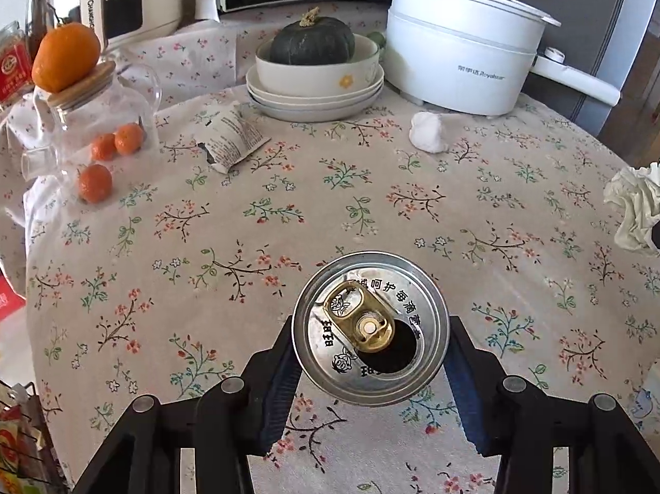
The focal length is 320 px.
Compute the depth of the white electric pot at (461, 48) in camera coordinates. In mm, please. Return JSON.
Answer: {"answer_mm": 319}
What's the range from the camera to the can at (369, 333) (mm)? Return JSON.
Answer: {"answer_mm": 89}
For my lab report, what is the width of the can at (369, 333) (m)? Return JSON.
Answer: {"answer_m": 0.049}
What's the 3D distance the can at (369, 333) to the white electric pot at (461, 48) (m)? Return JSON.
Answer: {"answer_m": 0.360}
